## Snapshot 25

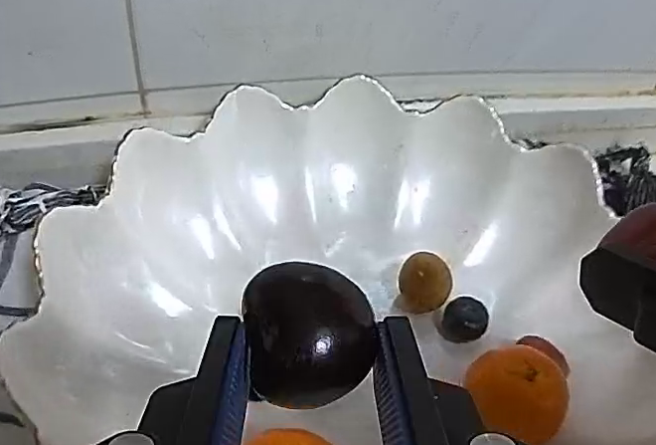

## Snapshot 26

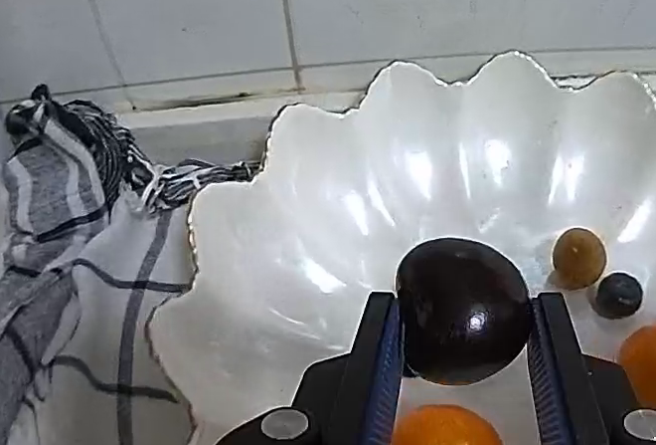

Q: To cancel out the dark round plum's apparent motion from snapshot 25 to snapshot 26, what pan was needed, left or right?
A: right
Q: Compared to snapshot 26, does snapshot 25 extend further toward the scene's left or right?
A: right
